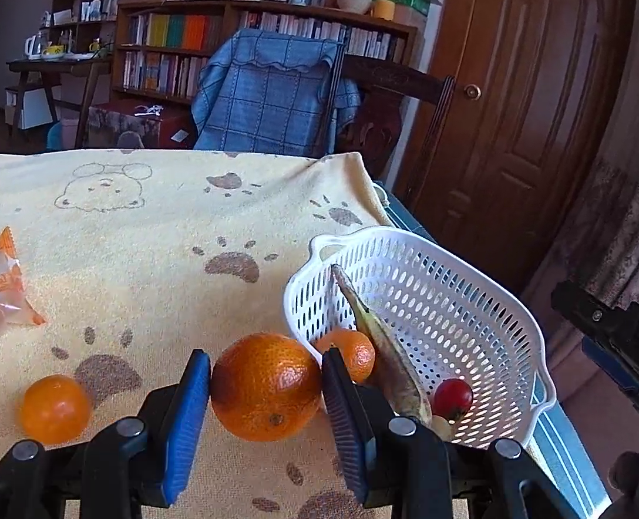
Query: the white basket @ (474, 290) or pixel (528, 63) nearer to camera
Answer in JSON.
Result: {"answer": "white basket @ (474, 290)"}
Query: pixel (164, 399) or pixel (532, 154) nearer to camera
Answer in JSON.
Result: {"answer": "pixel (164, 399)"}
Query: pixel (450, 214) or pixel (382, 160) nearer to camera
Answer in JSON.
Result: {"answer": "pixel (382, 160)"}
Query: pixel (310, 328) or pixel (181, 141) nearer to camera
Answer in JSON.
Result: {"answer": "pixel (310, 328)"}
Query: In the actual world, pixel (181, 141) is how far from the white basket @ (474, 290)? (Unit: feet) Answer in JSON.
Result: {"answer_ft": 5.0}
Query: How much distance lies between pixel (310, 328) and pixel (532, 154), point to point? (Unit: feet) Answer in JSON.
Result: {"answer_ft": 4.9}
